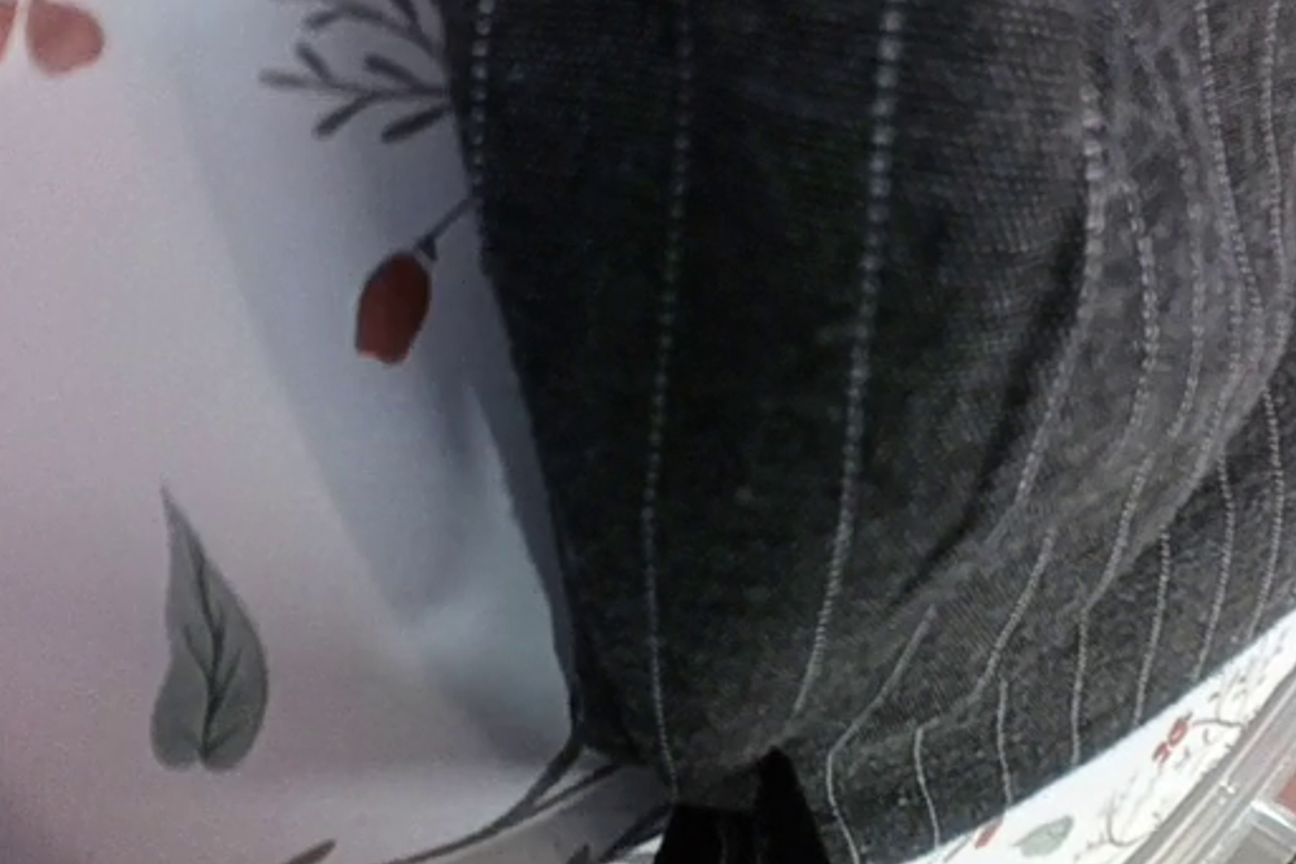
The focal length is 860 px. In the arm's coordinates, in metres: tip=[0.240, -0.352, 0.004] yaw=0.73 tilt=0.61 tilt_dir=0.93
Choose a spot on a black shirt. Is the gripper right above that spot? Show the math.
Black shirt: pixel (948, 261)
Going straight down, the gripper lands at: (726, 771)
Error right in the picture ≈ 0.008 m
Error up in the picture ≈ 0.066 m
Picture right, in the arm's axes = (cos(yaw), sin(yaw)) = (cos(0.73), sin(0.73)) = (0.745, 0.667)
Picture up, in the arm's axes = (-sin(yaw), cos(yaw)) = (-0.667, 0.745)
Move = error right × picture right + error up × picture up = 0.008 × (0.745, 0.667) + 0.066 × (-0.667, 0.745) = (-0.038, 0.055) m
Goal = tip + move = (0.240, -0.352) + (-0.038, 0.055) = (0.202, -0.297) m
Length of the move = √((-0.038)² + 0.055²) = 0.067 m
Lined up (within 0.02 m)? 0.067 ≥ 0.02, so no
